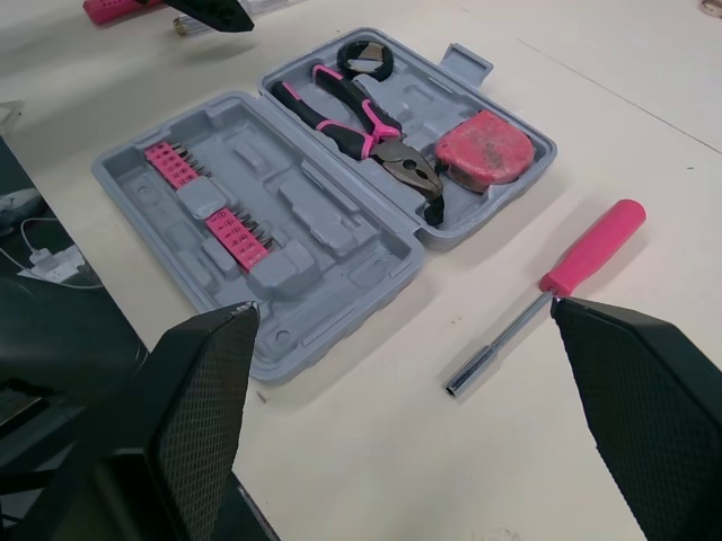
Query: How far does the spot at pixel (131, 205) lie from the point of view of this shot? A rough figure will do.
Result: Approx. 28 centimetres.
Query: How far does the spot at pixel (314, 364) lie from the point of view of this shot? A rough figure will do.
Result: Approx. 24 centimetres.
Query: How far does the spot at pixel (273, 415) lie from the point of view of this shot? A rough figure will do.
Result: Approx. 23 centimetres.
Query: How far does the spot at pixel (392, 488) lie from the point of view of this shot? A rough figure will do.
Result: Approx. 21 centimetres.
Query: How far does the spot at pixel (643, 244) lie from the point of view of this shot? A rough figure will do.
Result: Approx. 28 centimetres.
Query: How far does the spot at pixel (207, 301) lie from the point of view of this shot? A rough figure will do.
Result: Approx. 24 centimetres.
